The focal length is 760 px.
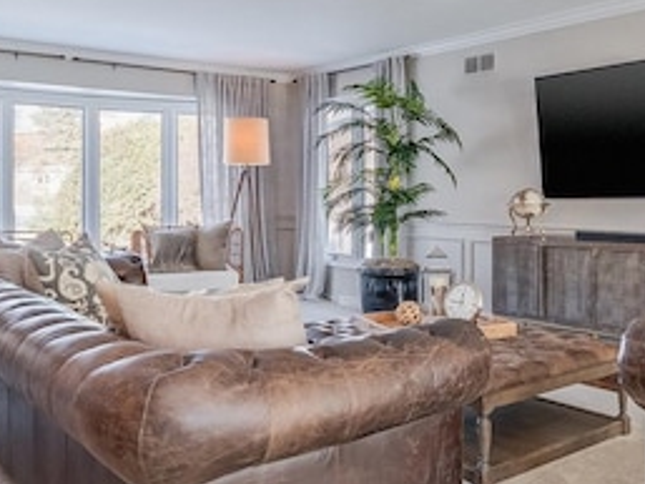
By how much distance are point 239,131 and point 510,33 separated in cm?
257

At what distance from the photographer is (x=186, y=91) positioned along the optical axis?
751 cm

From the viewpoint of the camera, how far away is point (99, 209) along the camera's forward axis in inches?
288

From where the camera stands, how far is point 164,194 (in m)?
7.62

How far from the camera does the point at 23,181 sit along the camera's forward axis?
702 centimetres

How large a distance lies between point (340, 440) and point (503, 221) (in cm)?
416

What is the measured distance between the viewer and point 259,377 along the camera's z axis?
5.70 ft

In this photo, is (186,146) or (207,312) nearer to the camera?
(207,312)

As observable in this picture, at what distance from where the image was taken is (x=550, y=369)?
286cm

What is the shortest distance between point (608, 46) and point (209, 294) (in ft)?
12.2

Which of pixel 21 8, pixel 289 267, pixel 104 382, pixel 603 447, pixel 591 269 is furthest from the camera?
pixel 289 267

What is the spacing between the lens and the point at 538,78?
512 centimetres

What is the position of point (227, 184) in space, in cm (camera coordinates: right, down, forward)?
(-88, -59, 762)

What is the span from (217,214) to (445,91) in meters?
2.65

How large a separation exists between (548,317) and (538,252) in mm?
434

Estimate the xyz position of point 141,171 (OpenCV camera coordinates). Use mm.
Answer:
(-1659, -697, 7533)

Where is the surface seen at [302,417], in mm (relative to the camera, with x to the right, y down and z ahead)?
(-32, 383, 1747)

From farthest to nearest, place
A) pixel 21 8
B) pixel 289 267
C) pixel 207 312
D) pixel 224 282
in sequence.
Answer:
pixel 289 267 → pixel 224 282 → pixel 21 8 → pixel 207 312

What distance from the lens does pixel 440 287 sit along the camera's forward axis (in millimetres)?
3697

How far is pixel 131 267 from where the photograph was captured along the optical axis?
6.00 m

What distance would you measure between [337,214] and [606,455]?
15.3ft

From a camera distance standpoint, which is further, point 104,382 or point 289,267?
point 289,267

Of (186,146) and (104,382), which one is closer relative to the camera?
(104,382)
